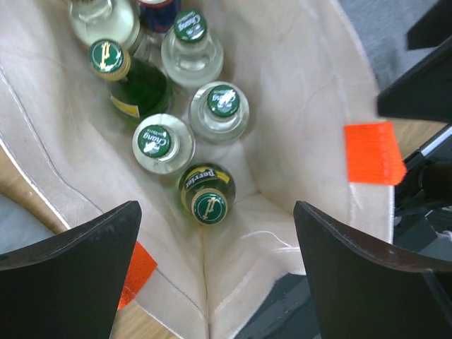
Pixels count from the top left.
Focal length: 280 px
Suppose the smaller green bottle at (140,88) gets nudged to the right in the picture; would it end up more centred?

yes

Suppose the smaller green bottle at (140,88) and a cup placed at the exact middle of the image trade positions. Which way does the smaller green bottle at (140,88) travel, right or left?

right

